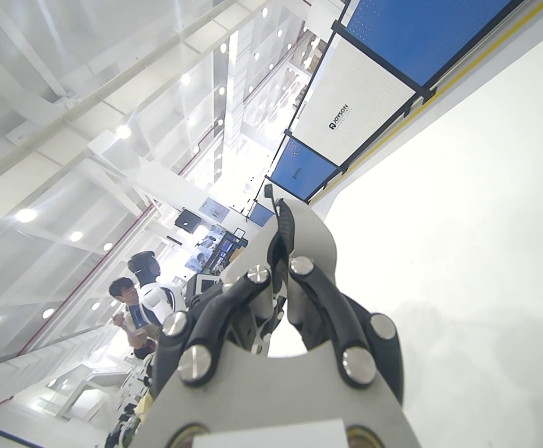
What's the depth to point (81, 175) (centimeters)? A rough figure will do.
That's 510 centimeters.

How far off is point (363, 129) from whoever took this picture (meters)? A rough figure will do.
It's roughly 2.40 meters from the lens.

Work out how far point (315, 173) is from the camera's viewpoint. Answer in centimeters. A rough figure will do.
Close to 337 centimeters.

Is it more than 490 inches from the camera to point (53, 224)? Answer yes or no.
no

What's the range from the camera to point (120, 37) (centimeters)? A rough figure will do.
It's about 481 centimeters away.

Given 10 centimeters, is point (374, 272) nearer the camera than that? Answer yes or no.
no

